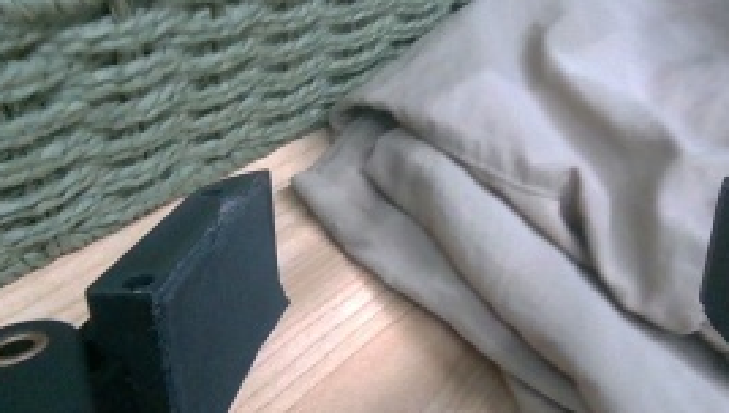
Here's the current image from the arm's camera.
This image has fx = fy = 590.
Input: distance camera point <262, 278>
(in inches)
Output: 3.8 inches.
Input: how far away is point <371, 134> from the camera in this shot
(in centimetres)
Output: 18.5 centimetres.
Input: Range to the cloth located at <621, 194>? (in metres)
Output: 0.168 metres.
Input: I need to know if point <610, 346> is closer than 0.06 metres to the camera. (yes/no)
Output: No.
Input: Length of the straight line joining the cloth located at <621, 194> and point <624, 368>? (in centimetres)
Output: 5.4 centimetres.
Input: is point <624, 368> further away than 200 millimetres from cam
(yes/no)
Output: No.
